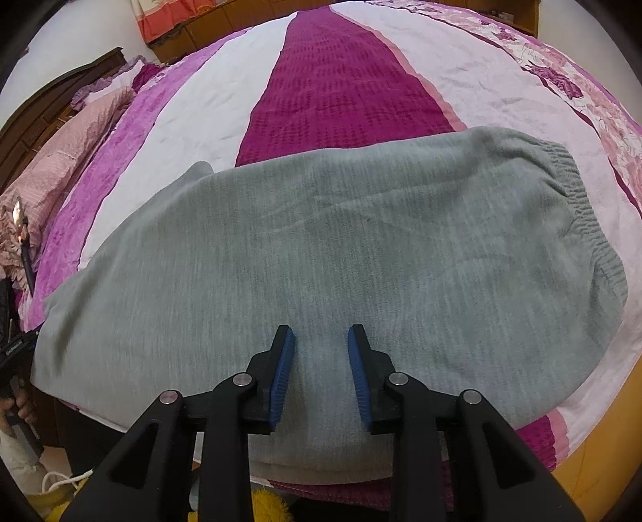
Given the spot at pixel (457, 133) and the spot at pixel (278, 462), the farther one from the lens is the spot at pixel (457, 133).
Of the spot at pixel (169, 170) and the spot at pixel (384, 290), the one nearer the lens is the spot at pixel (384, 290).
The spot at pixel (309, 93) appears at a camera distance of 0.21 metres.
